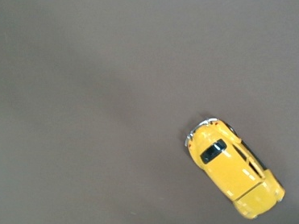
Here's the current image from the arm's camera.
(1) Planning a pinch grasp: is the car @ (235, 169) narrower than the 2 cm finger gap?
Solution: No
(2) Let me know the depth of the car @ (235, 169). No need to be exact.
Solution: 26 cm
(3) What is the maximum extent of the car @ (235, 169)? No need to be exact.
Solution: 10 cm
